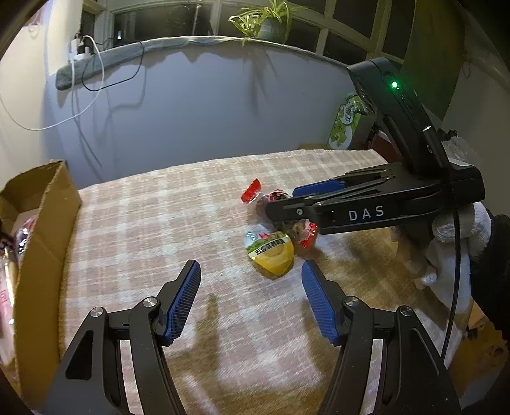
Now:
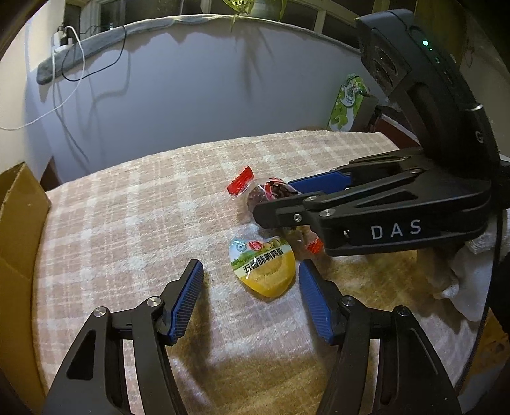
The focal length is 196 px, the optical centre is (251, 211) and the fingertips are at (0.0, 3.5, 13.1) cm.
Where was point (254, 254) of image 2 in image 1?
[263, 242]
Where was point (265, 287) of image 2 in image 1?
[271, 265]
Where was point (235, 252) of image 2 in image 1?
[249, 240]
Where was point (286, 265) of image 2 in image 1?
[286, 250]
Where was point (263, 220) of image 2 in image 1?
[273, 214]
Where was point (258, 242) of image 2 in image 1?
[266, 234]
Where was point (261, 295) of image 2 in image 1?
[268, 271]
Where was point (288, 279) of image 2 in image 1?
[288, 261]
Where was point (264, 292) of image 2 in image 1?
[270, 269]
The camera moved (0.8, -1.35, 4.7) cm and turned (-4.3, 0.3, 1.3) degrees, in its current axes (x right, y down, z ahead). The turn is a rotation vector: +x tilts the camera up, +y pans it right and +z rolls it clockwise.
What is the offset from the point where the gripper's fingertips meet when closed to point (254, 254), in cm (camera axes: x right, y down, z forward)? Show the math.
Same point in image 1: (263, 242)
Lens distortion: small
With the camera's turn undone = (263, 242) rotated by (4.3, -0.3, -1.3) degrees = (262, 227)
Shift in y = 227 - 254 = -27 px
Pixels from centre = 227 - 211 = 16 px
Depth = (focal length * move down - pixels from centre * move ahead) / shift = (196 * (-1.35) - 16 * 4.7) / (-27) = (-264.6 - 75.2) / (-27) = -339.8 / (-27) = 12.6 cm
Right of the camera = (x - centre x) * depth / focal length = (254 - 251) * 12.6 / 196 = 0.2 cm
Down from the camera = (y - centre y) * depth / focal length = (254 - 211) * 12.6 / 196 = 2.8 cm
From the fingertips = (right, down, depth) - fingertips = (0.2, 2.8, 12.6) - (0.0, 3.5, 13.1) = (0.2, -0.7, -0.5) cm
Between the fingers? yes
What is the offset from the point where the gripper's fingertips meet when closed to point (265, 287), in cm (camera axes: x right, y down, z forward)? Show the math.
Same point in image 1: (271, 265)
Lens distortion: small
With the camera's turn undone = (271, 265) rotated by (4.3, -0.3, -1.3) degrees = (271, 249)
Shift in y = 249 - 287 = -38 px
Pixels from centre = 249 - 211 = 38 px
Depth = (focal length * move down - pixels from centre * move ahead) / shift = (196 * (-1.35) - 38 * 4.7) / (-38) = (-264.6 - 178.6) / (-38) = -443.2 / (-38) = 11.7 cm
Right of the camera: about 0.9 cm
Down from the camera: about 4.8 cm
From the fingertips = (right, down, depth) - fingertips = (0.9, 4.8, 11.7) - (0.0, 3.5, 13.1) = (0.9, 1.3, -1.4) cm
Between the fingers? yes
